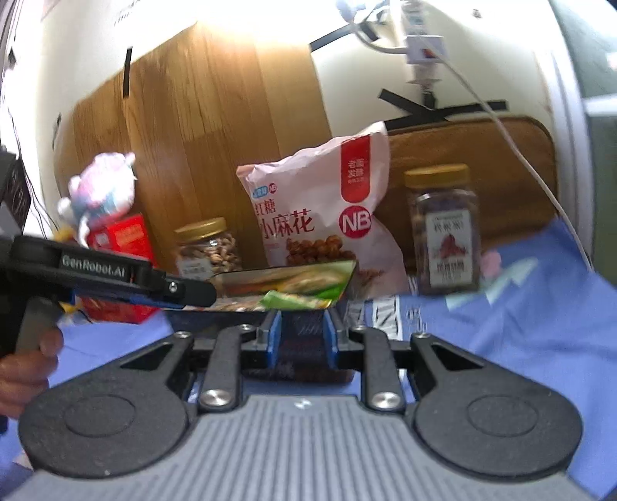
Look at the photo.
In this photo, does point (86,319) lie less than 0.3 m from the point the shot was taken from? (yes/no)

no

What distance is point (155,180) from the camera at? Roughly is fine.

51 cm from the camera.

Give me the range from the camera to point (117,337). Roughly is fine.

Maybe 40 cm.

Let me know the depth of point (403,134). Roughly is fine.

Close to 38 cm.

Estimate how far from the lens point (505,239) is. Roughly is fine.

Point (505,239) sits about 38 cm away.

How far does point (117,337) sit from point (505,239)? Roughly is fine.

Roughly 67 cm.

